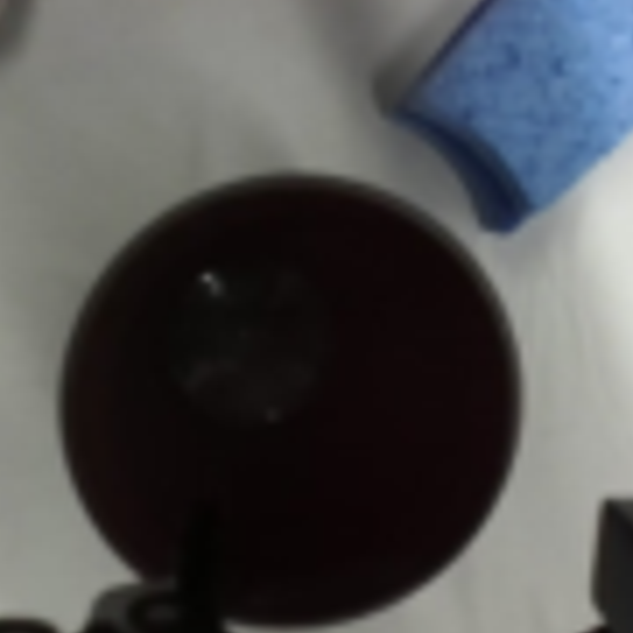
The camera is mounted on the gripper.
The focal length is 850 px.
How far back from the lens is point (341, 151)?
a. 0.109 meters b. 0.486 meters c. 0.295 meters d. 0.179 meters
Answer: c
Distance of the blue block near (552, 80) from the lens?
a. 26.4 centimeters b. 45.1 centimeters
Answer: a
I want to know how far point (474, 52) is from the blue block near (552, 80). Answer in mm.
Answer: 25 millimeters
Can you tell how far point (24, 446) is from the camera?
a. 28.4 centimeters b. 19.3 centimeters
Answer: a
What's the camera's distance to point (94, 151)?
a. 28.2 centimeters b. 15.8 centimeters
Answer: a
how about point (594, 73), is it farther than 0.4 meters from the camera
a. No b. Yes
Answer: a
